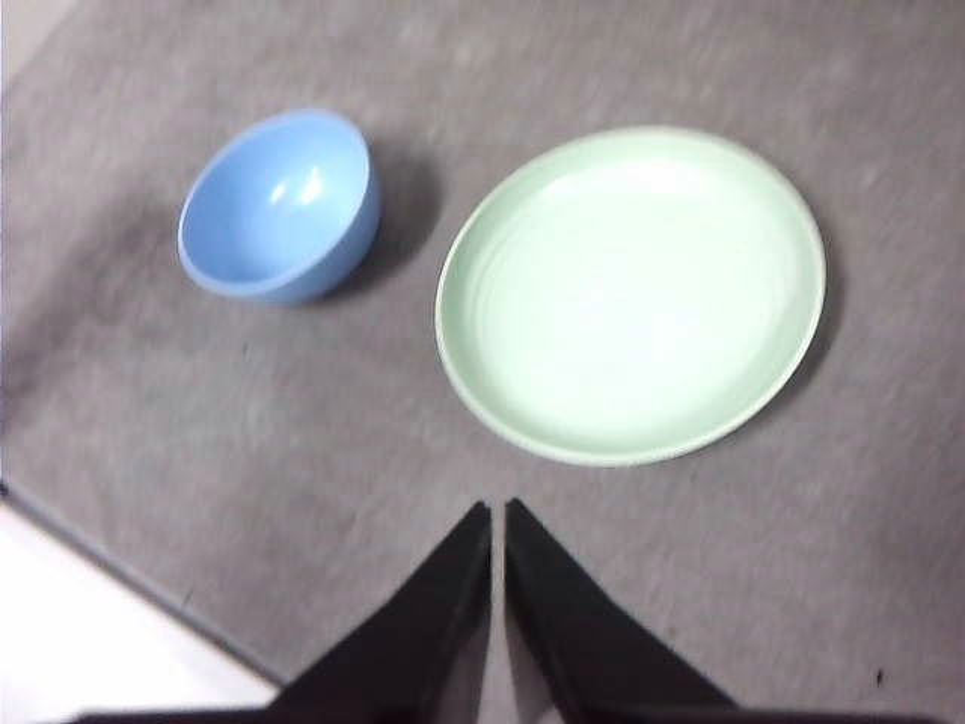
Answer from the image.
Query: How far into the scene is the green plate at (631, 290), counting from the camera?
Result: 37.6cm
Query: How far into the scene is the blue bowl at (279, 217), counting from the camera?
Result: 47.8cm
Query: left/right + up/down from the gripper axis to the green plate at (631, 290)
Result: right: 7.5cm; down: 2.8cm
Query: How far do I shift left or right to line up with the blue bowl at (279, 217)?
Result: left: 15.1cm
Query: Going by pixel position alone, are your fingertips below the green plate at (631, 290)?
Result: yes
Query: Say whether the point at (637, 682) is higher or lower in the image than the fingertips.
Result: lower
